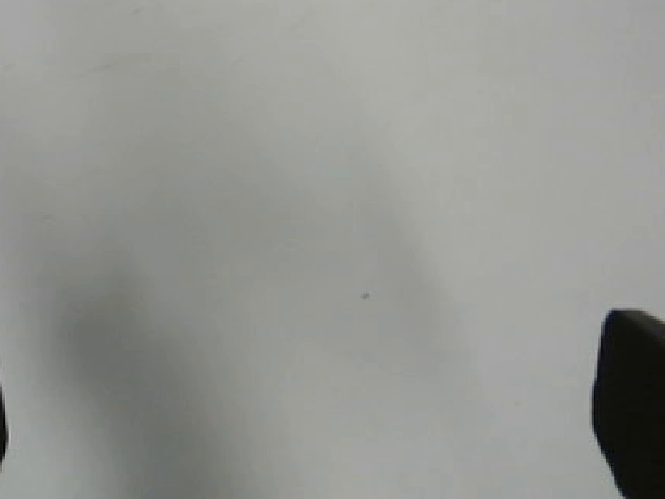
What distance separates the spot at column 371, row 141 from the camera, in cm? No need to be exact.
34 centimetres.
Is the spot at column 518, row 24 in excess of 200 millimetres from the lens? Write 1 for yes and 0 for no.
1
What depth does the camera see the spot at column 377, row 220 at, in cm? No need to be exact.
33 centimetres.
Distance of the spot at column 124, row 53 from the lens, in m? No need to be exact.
0.31 metres.
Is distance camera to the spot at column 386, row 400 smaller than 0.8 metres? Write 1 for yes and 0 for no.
1
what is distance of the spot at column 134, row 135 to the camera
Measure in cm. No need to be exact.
31 centimetres.
